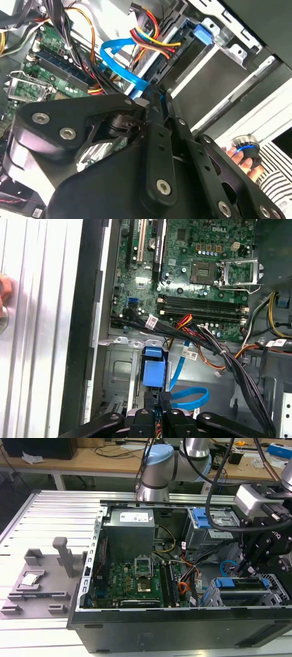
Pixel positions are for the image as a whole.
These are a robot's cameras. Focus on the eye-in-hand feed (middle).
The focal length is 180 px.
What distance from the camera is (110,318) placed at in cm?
32.0

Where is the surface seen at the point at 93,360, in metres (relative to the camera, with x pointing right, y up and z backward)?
(-0.051, -0.029, -0.178)

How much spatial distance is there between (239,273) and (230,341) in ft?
0.42

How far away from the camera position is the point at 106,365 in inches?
13.47

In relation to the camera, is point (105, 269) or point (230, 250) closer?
point (105, 269)

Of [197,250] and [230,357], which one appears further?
[197,250]

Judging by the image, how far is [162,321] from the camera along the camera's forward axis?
330 millimetres

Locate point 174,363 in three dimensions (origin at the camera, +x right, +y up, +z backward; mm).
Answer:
(56, -62, -342)

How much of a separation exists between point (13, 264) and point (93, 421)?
0.39 meters

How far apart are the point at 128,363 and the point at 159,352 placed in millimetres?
171

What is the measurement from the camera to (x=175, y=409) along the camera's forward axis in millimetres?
118

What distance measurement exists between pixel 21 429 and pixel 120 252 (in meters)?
0.39

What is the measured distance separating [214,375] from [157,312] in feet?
0.53

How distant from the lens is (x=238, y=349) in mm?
330

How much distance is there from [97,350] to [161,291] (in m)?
0.19

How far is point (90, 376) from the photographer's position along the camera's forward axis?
0.580 feet

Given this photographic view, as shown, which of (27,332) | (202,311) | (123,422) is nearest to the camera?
(123,422)

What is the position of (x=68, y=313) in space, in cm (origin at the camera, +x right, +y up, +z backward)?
(-15.0, 3.3, -35.3)

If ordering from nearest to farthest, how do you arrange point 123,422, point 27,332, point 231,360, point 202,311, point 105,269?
point 123,422 < point 105,269 < point 231,360 < point 202,311 < point 27,332

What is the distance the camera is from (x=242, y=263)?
33.1cm

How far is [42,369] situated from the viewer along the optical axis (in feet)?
1.15

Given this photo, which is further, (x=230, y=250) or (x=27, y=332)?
(x=27, y=332)

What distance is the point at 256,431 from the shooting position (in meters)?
0.09
